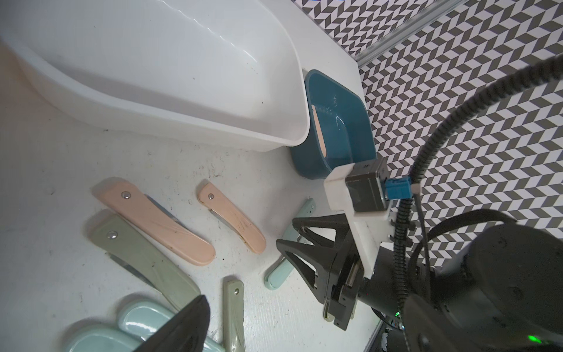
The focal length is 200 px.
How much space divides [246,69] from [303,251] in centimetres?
25.3

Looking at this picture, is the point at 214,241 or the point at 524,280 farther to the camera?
the point at 214,241

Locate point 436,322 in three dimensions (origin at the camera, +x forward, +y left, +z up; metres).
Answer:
(0.070, -0.049, -0.044)

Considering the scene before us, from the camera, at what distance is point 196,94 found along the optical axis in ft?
0.742

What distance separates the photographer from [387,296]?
17.4 centimetres

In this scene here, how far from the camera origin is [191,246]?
7.61 inches

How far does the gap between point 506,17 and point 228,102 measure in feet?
2.390

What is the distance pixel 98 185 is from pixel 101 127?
1.76 inches

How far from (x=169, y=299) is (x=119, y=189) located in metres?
0.097

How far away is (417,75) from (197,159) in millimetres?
724

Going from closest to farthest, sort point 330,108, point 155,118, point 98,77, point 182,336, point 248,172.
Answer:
point 182,336, point 155,118, point 98,77, point 248,172, point 330,108

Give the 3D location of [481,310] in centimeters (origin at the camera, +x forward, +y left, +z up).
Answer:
(11.9, -11.1, -6.9)

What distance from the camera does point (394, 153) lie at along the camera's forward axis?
0.713 m

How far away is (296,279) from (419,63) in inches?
28.48

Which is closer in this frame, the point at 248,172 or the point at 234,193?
the point at 234,193

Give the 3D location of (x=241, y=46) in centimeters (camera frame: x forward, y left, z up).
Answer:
(27.1, 7.8, 18.4)

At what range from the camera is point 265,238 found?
10.46 inches

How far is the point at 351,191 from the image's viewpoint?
0.466ft

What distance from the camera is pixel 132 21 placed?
189 mm

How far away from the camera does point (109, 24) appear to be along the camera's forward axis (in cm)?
17.6

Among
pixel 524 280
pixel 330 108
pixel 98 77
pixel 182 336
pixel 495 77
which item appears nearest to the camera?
pixel 182 336

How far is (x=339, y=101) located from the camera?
1.431ft

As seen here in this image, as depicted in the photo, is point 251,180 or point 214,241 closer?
point 214,241
